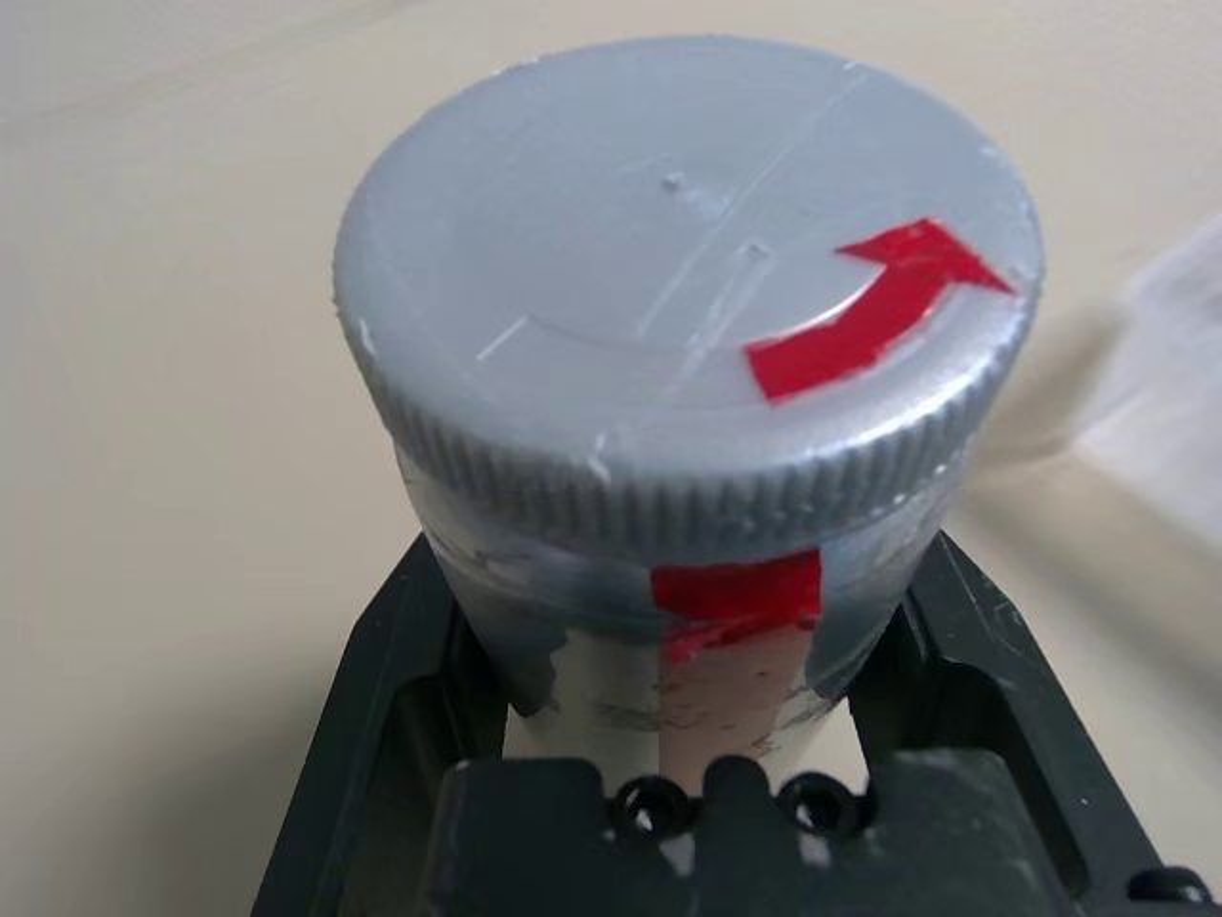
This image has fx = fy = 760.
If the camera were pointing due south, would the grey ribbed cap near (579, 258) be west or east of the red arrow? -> east
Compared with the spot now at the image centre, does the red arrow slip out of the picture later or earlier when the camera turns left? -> earlier
